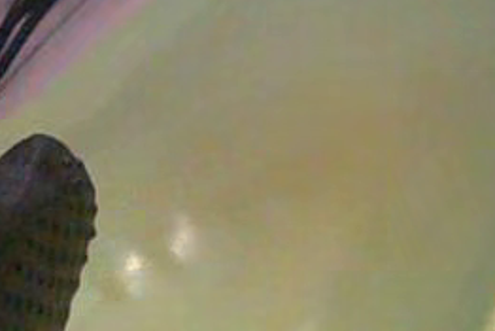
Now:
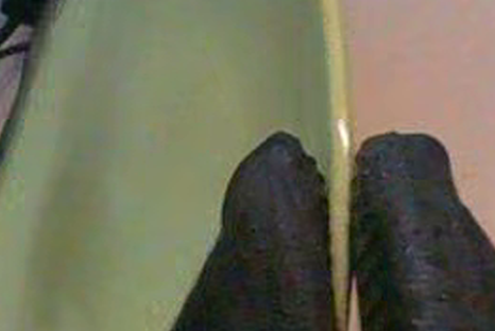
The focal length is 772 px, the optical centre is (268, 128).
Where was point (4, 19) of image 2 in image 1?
out of view
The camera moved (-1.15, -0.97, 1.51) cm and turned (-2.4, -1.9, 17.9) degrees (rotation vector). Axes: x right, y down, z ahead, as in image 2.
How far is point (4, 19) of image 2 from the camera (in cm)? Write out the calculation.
Same point in image 1: out of view, so can't triangulate
Estimated depth ~ 50.5 cm
